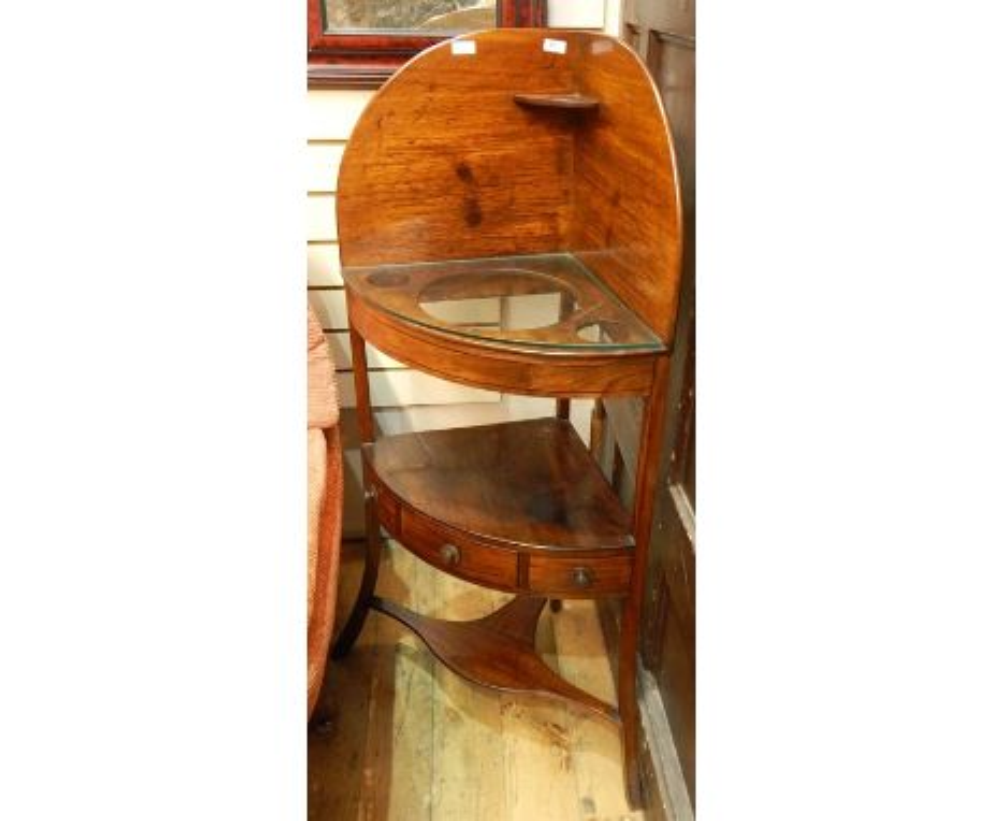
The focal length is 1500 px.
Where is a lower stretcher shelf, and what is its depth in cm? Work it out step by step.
Pixel: (497, 650)
Edges: (374, 598), (617, 712)
Size in pixels = sqrt((617 - 374)^2 + (712 - 598)^2) = 268 px
True size: about 49.8 cm
Depth = focal length * true size / size in pixels = 1500 * 49.8 / 268 = 278.7 cm
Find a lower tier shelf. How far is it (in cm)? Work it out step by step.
Pixel: (505, 508)
Edges: (366, 463), (634, 551)
Size in pixels = sqrt((634 - 366)^2 + (551 - 463)^2) = 282 px
True size: about 48.7 cm
Depth = focal length * true size / size in pixels = 1500 * 48.7 / 282 = 259.0 cm
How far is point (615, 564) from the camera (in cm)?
246.4
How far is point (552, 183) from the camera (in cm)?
270.5
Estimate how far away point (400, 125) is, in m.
2.590
